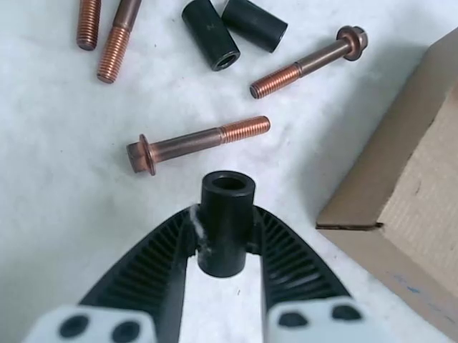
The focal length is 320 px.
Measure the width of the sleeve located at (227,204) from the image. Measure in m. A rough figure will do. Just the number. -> 0.02
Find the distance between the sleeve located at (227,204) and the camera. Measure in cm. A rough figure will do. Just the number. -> 11
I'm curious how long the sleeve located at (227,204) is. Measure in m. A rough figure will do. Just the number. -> 0.04
